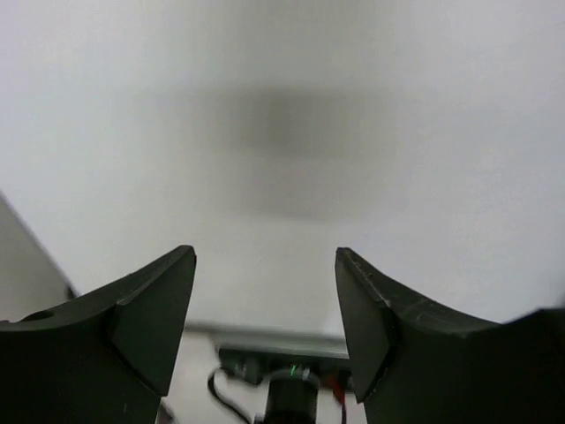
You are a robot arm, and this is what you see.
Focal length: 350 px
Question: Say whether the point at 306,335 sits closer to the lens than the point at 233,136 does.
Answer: No

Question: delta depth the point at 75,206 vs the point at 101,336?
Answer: 9.3 in

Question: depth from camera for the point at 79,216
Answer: 12.5 in

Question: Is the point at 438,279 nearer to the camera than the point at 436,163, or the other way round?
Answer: The point at 436,163

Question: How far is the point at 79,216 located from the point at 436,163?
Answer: 12.0 in

